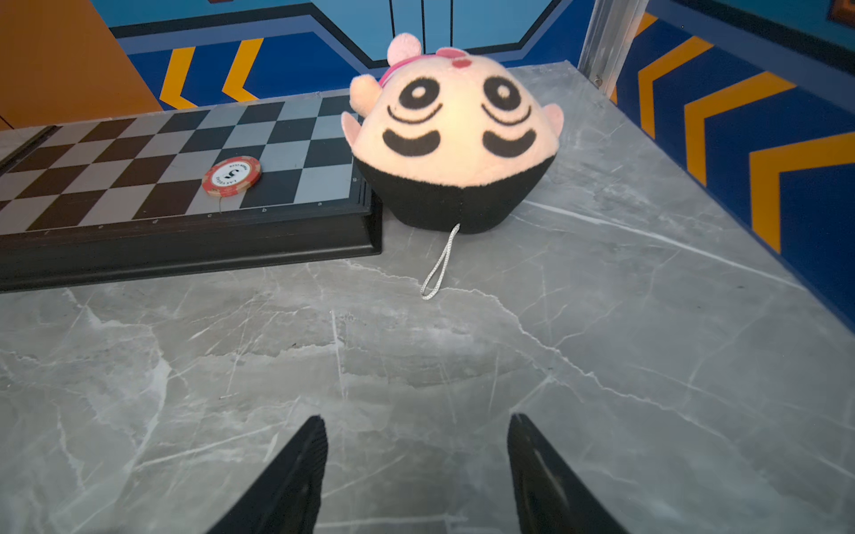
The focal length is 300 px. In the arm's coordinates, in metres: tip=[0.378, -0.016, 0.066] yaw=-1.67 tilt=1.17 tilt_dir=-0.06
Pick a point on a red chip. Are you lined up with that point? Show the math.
Red chip: at (236, 173)
Spot straight below the gripper: (424, 460)
Offset right in the image ≈ -0.128 m
Offset up in the image ≈ 0.159 m
Image right, in the arm's axes = (cos(yaw), sin(yaw)) = (cos(-1.67), sin(-1.67)) = (-0.099, -0.995)
Image up, in the arm's axes = (-sin(yaw), cos(yaw)) = (0.995, -0.099)
Move = offset right × image right + offset up × image up = -0.128 × (-0.099, -0.995) + 0.159 × (0.995, -0.099) = (0.171, 0.112) m
Goal = tip + move = (0.378, -0.016) + (0.171, 0.112) = (0.549, 0.096) m
Distance to move = √(0.171² + 0.112²) = 0.204 m
Lined up (within 0.02 m)? 0.204 ≥ 0.02, so no
